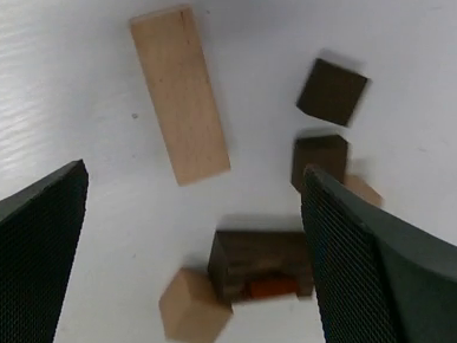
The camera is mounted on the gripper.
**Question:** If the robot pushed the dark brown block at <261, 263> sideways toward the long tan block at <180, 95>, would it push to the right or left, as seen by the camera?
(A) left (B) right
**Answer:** A

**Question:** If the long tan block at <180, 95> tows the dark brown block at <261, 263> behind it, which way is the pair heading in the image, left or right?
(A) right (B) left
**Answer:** B

